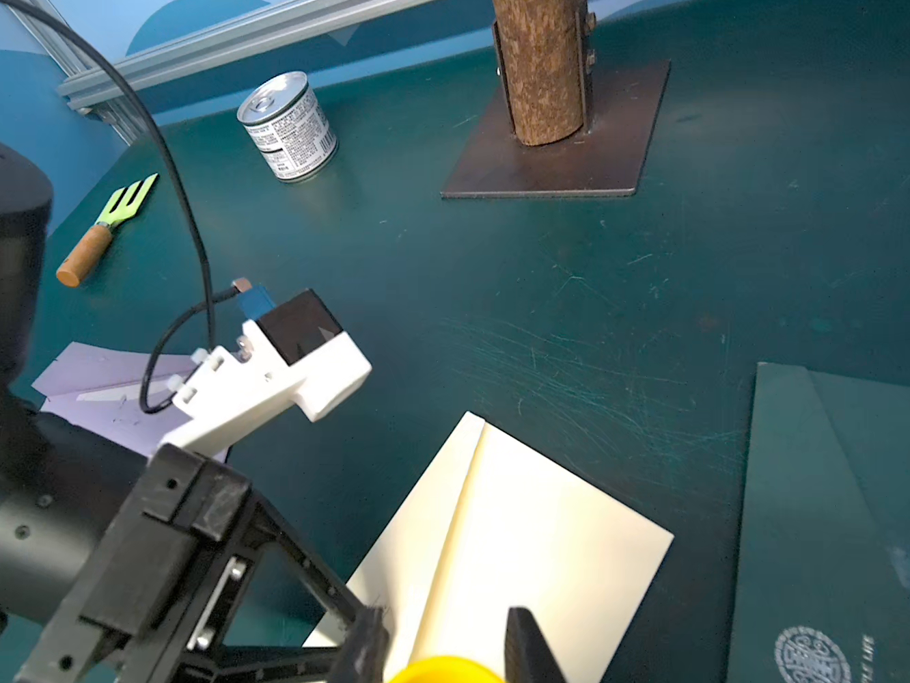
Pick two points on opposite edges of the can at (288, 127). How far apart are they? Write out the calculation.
True size ≈ 7.1 cm
Edges: (258, 148), (320, 107)
Size in pixels = √((320 - 258)² + (148 - 107)²) = 74 px
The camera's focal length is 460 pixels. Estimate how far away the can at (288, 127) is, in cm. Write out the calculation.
Depth = focal length · true size / size in pixels = 460 · 7.1 / 74 = 44.1 cm
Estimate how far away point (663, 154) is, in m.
0.32
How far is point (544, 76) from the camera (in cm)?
31.9
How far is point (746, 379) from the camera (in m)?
0.22
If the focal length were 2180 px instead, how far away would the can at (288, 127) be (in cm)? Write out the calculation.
Depth = focal length · true size / size in pixels = 2180 · 7.1 / 74 = 209.2 cm
